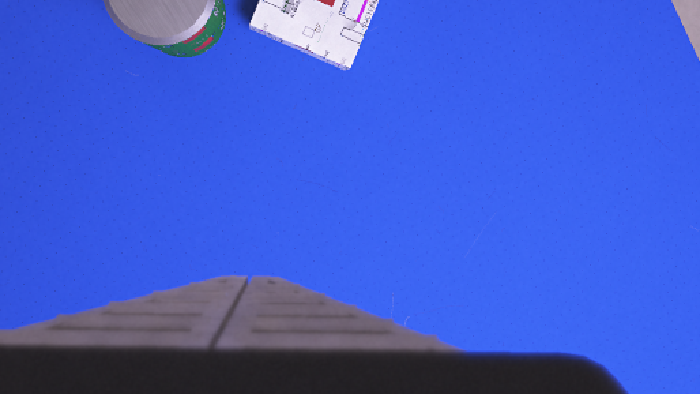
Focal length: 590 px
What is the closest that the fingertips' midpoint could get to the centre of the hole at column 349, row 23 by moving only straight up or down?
11.6 cm.
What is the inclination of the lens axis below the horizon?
77°.
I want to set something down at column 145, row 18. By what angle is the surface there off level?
0°.
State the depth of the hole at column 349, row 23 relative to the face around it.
0.3 cm.
